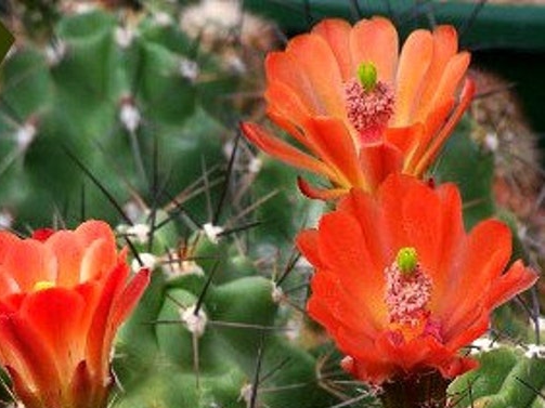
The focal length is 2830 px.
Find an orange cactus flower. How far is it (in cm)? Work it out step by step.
Location: (407, 278)
Edges: (312, 280), (535, 276)
Span in the image = sqrt((535 - 312)^2 + (280 - 276)^2) = 223 px
Actual span ≈ 4.7 cm
Depth = focal length * actual span / span in the image = 2830 * 4.7 / 223 = 59.6 cm
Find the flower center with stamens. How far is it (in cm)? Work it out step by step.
Location: (409, 294)
Edges: (402, 248), (414, 337)
Span in the image = sqrt((414 - 402)^2 + (337 - 248)^2) = 90 px
Actual span ≈ 1.9 cm
Depth = focal length * actual span / span in the image = 2830 * 1.9 / 90 = 59.7 cm
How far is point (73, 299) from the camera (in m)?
0.58
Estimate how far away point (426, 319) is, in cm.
59.8
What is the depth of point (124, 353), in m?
0.70
